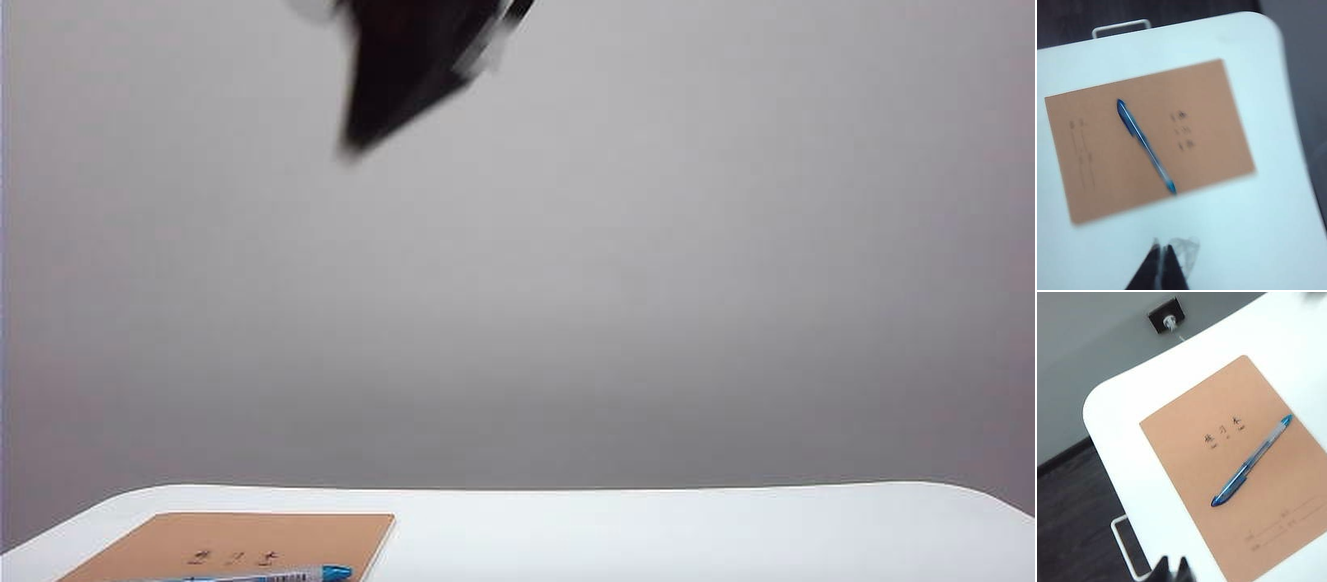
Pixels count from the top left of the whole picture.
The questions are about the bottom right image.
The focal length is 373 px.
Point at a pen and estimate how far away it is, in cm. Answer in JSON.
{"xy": [1252, 461], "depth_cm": 46.6}
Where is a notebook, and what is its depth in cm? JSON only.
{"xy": [1185, 445], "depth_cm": 49.9}
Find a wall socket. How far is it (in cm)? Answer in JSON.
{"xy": [1165, 312], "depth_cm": 98.7}
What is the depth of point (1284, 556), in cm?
41.8
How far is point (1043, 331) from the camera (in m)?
0.86
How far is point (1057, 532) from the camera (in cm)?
124.7
